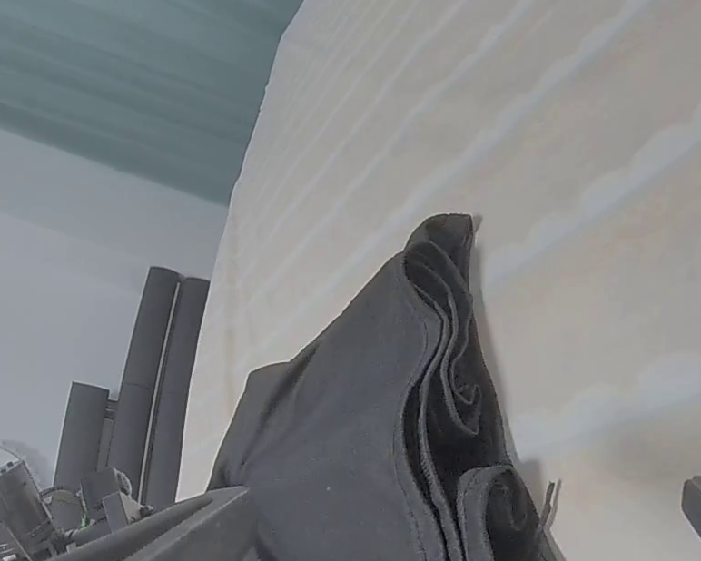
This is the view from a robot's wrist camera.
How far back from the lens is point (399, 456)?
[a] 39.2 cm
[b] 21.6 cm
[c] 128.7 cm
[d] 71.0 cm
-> b
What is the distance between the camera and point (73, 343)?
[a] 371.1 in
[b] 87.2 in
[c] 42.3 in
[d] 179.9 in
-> b
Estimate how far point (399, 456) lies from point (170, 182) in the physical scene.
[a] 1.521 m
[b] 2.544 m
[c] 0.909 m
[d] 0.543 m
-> b
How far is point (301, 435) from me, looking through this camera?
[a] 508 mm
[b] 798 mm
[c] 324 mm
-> c
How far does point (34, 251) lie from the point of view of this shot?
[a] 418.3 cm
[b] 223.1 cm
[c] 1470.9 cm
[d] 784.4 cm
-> b
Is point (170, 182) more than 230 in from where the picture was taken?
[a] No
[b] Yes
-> a
